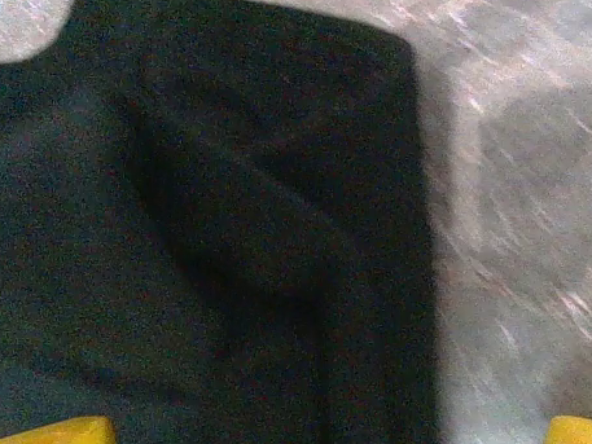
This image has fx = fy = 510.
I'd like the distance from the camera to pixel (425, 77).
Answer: 9.8 centimetres
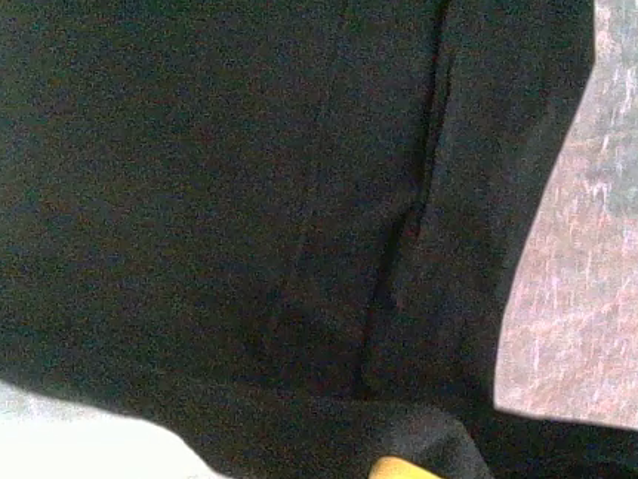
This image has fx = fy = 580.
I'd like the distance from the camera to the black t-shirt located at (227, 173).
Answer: 22.7 centimetres
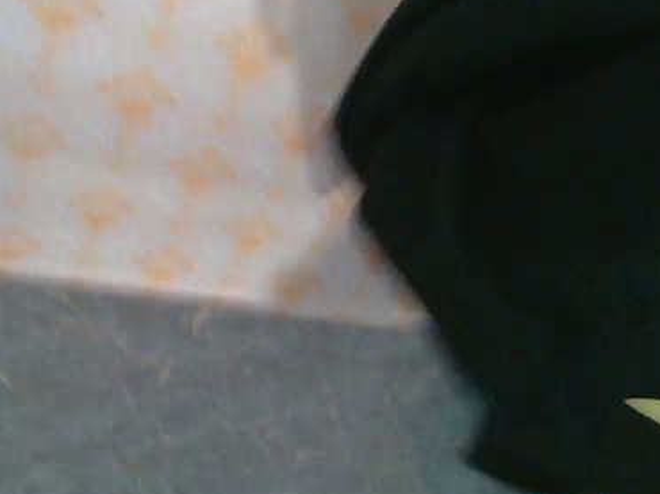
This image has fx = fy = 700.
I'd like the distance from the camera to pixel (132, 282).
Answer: 67.1 centimetres
